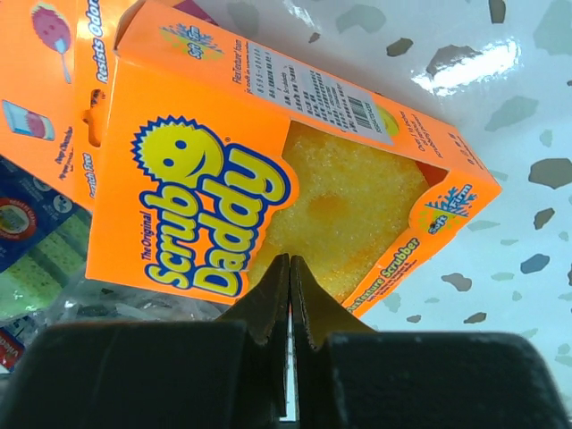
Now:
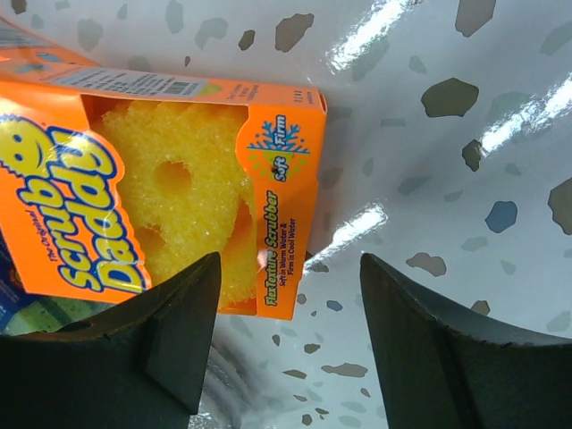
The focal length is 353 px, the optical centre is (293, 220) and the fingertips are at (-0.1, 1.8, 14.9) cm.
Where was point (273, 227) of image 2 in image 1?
[396, 263]
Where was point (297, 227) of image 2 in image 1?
[413, 265]
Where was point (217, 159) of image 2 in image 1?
[385, 204]
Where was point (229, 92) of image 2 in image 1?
[408, 132]
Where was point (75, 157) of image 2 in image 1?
[243, 178]
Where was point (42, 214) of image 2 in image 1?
[160, 218]
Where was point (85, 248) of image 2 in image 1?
[194, 255]
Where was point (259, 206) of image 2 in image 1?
[396, 246]
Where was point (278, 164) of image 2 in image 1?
[439, 221]
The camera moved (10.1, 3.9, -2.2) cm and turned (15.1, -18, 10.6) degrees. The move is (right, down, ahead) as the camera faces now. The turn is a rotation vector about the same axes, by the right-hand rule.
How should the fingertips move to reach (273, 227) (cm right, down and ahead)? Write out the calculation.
Match in image 1: (396, 263)
Lens distortion: small
With the camera's turn undone = (396, 263) rotated by (-15.1, 18, -10.6) degrees = (565, 342)
Parallax in x = 565 - 273 = 292 px
Pixels from centre = 565 - 293 = 272 px
Depth = (focal length * move right - pixels from centre * move ahead) / parallax = (353 * 10.1 - 272 * (-2.2)) / 292 = (3565.3 - (-598.4)) / 292 = 4163.7 / 292 = 14.3 cm
Right of the camera = (x - centre x) * depth / focal length = (273 - 293) * 14.3 / 353 = -0.8 cm
Down from the camera = (y - centre y) * depth / focal length = (227 - 220) * 14.3 / 353 = 0.3 cm
From the fingertips = (right, down, depth) - fingertips = (-0.8, 0.3, 14.3) - (-0.1, 1.8, 14.9) = (-0.7, -1.5, -0.6) cm
Between the fingers? maybe
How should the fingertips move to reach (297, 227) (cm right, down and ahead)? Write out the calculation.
Match in image 1: (413, 265)
Lens distortion: small
With the camera's turn undone = (413, 265) rotated by (-15.1, 18, -10.6) degrees = (591, 342)
Parallax in x = 591 - 297 = 294 px
Pixels from centre = 591 - 293 = 298 px
Depth = (focal length * move right - pixels from centre * move ahead) / parallax = (353 * 10.1 - 298 * (-2.2)) / 294 = (3565.3 - (-655.6)) / 294 = 4220.9 / 294 = 14.4 cm
Right of the camera = (x - centre x) * depth / focal length = (297 - 293) * 14.4 / 353 = 0.2 cm
Down from the camera = (y - centre y) * depth / focal length = (227 - 220) * 14.4 / 353 = 0.3 cm
From the fingertips = (right, down, depth) - fingertips = (0.2, 0.3, 14.4) - (-0.1, 1.8, 14.9) = (0.3, -1.5, -0.5) cm
Between the fingers? maybe
